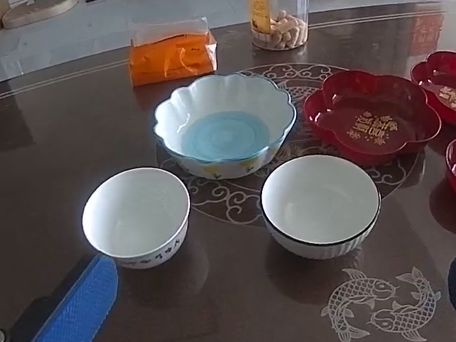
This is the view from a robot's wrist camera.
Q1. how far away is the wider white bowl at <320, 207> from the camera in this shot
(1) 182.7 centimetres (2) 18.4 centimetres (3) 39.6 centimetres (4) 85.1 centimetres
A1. 3

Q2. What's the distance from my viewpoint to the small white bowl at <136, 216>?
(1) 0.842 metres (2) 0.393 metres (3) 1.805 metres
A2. 2

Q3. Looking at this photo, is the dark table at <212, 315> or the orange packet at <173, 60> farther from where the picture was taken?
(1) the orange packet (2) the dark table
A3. 1

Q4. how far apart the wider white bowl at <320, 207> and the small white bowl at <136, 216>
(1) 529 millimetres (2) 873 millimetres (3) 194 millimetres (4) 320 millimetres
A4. 3

